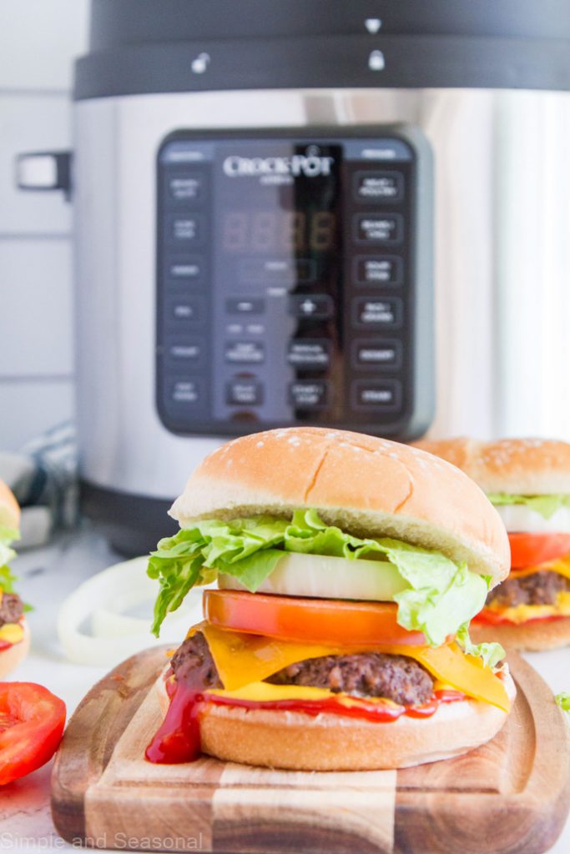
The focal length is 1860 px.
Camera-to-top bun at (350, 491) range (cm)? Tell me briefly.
57.4cm, roughly.
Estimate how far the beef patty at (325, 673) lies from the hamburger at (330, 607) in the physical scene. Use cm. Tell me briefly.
Just about 2.1cm.
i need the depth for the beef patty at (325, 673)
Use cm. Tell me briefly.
About 57.2cm from the camera.
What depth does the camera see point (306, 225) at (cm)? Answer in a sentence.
I'd estimate 76.8cm.
